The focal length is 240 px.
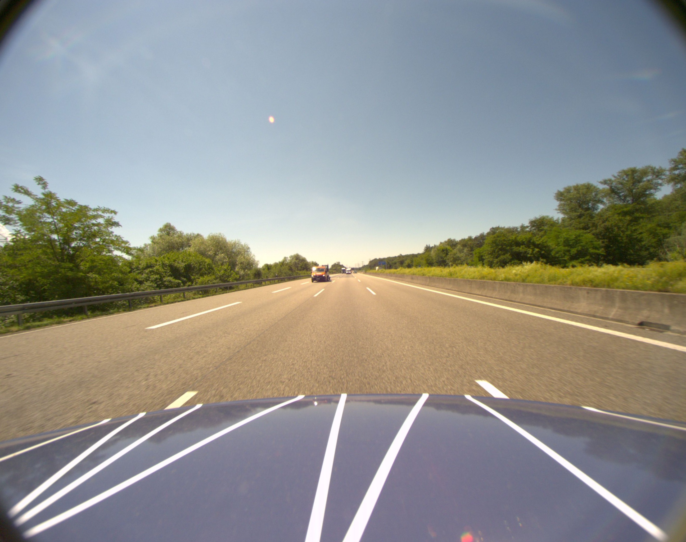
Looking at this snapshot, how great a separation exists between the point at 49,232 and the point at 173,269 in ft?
31.7

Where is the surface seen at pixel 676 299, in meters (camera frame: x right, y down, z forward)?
(7.40, 0.57, 5.37)

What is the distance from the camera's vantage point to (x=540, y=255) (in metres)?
50.4

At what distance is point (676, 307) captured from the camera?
5204 mm

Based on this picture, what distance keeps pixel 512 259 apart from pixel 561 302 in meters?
48.6

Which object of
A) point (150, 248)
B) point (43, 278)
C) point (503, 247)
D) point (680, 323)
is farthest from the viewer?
point (503, 247)

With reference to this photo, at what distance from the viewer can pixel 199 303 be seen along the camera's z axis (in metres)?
14.0

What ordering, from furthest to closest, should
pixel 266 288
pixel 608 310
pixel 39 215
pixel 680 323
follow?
pixel 266 288, pixel 39 215, pixel 608 310, pixel 680 323

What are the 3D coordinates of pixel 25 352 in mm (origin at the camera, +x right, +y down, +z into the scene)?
(-7430, 1834, 5613)

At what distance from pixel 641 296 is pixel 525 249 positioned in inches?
2082

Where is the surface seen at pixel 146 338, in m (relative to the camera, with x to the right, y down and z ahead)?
(-5.36, 1.76, 6.52)

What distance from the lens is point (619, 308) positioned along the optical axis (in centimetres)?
627

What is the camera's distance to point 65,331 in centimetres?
772

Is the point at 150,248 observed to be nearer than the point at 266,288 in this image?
No

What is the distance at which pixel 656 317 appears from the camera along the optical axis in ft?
18.1

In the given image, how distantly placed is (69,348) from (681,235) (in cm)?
7756

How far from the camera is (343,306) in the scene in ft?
35.8

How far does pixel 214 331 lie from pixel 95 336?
3434 mm

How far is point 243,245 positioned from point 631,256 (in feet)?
271

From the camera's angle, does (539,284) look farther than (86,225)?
No

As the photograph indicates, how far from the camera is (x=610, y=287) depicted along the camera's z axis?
6.90 metres

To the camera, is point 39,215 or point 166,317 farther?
point 39,215

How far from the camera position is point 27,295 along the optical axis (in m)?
13.3
